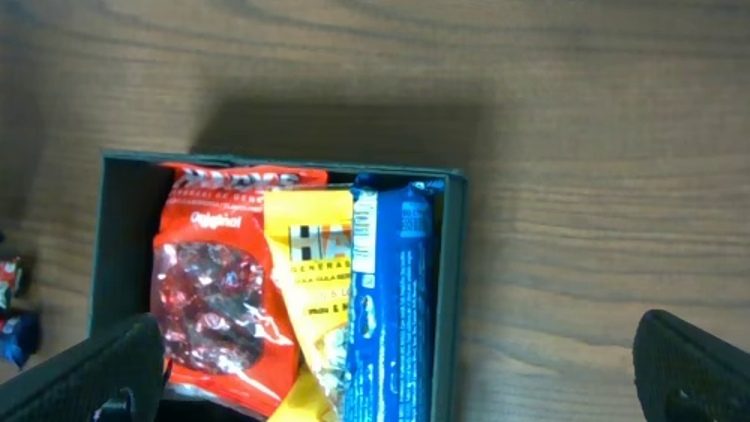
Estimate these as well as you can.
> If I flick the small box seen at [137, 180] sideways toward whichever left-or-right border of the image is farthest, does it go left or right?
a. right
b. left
a
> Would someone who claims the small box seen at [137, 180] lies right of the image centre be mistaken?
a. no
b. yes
b
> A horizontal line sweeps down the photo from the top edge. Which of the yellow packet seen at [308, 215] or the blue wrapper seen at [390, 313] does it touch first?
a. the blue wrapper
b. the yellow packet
b
